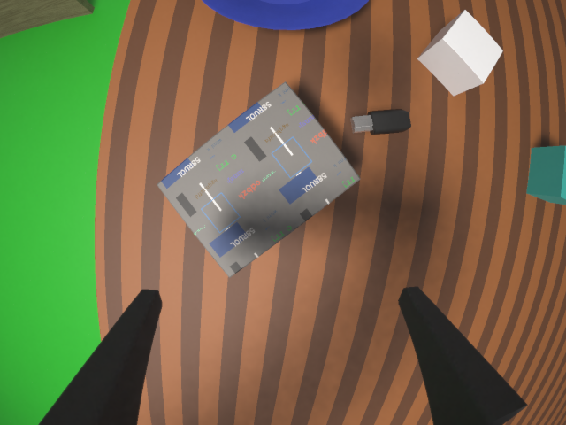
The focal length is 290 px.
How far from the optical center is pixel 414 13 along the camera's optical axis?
209mm

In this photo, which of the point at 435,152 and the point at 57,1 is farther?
the point at 57,1

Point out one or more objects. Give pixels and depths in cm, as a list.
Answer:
- cube (461, 54): 17.0 cm
- plug (382, 122): 20.8 cm
- block (557, 175): 18.9 cm
- box (258, 180): 17.7 cm

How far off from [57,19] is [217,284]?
4.515 ft

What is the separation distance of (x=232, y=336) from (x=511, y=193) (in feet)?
0.98

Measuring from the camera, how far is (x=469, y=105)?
0.22m

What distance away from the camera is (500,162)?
227 mm

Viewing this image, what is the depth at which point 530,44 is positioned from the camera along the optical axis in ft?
0.70

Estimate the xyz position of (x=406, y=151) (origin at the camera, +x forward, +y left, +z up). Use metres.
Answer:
(0.224, -0.101, 0.049)

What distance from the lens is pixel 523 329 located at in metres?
0.25

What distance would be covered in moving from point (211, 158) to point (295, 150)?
52 millimetres

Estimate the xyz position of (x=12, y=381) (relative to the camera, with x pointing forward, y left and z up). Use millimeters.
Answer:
(1009, 1592, -1021)

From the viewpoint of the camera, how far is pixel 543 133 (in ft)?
0.74

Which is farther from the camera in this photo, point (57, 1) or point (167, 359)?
point (57, 1)

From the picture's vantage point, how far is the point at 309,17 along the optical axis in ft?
0.63

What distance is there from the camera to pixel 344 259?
9.15 inches

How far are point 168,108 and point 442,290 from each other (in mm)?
287
